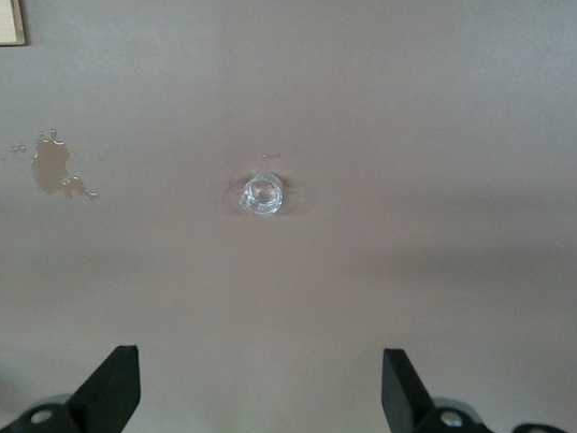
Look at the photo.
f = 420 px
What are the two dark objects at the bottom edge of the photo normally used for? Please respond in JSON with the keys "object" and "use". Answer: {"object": "gripper fingers", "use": "grasping and holding objects"}
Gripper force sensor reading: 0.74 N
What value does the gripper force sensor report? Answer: 0.74 N
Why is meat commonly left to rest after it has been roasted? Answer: Resting allows the meat to retain more of its juices when it is carved.
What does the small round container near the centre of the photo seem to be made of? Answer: Clear glass or plastic
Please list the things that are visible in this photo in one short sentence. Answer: The photo shows a small clear cup, a spill of liquid, the corner of a pale object and two dark gripper fingers on a greyish surface.
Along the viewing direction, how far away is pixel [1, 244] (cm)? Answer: 59.5 cm.
